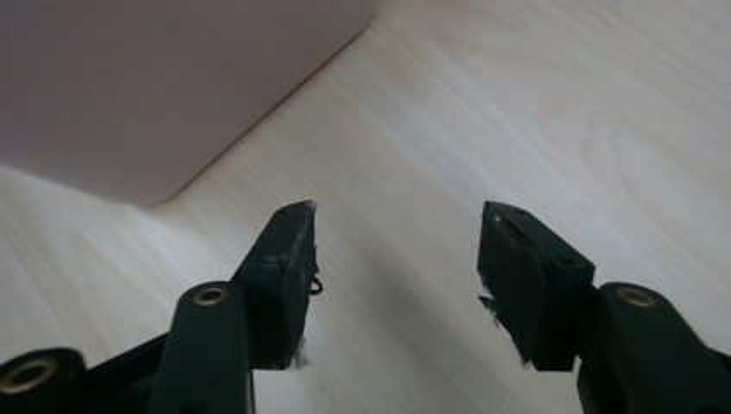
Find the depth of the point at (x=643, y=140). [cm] 15.5 centimeters, roughly.
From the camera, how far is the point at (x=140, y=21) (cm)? It's about 10.3 centimeters away.
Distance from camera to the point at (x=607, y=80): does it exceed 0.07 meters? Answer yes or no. yes
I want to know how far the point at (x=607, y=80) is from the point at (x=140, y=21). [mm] approx 179 millimeters
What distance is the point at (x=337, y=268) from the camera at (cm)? The point at (x=337, y=268) sits about 14.7 centimeters away.
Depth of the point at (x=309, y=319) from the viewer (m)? Roughly 0.143 meters.
